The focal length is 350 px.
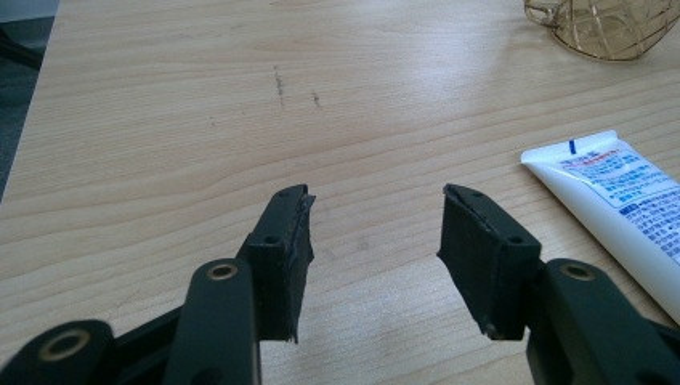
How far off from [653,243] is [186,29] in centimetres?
30.3

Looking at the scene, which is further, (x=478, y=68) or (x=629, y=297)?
(x=478, y=68)

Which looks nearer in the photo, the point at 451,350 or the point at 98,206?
the point at 451,350

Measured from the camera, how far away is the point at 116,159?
0.190m

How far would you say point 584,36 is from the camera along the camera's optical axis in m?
0.245

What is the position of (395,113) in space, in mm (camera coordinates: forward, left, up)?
(212, -33, 48)

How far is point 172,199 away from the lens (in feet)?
0.577

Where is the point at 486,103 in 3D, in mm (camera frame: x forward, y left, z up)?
(218, -92, 56)

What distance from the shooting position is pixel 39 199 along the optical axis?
0.574 feet

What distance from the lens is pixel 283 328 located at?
7.8cm

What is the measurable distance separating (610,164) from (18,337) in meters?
0.277

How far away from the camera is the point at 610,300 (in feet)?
0.196

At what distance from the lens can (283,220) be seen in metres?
0.083

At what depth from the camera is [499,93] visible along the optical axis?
0.731 feet

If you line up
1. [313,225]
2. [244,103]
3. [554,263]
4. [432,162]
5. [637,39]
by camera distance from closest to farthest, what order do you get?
1. [554,263]
2. [313,225]
3. [432,162]
4. [244,103]
5. [637,39]

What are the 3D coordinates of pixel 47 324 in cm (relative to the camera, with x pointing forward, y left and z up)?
(14.2, 12.0, -5.4)

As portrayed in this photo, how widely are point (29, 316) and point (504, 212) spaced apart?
185 mm

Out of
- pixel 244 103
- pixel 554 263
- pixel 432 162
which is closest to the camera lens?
pixel 554 263

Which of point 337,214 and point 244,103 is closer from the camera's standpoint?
point 337,214

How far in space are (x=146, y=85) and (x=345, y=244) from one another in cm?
16.9

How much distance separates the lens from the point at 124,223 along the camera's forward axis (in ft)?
0.551

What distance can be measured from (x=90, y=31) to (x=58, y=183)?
5.56 inches

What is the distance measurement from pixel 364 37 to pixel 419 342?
0.209 metres
